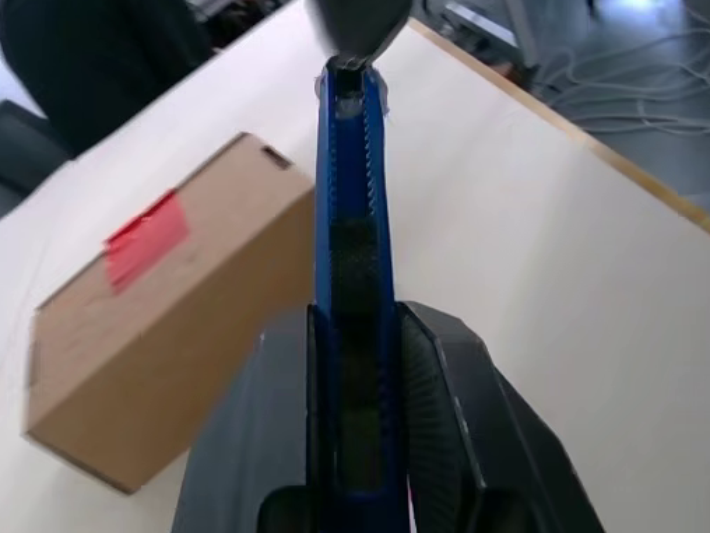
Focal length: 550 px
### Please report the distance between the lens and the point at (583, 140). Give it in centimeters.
24.3

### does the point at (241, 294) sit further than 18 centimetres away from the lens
Yes

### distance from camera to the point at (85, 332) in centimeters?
23.9

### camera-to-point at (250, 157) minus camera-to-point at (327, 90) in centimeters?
13.3

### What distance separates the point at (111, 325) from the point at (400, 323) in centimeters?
18.0

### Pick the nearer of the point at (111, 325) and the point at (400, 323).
point at (400, 323)

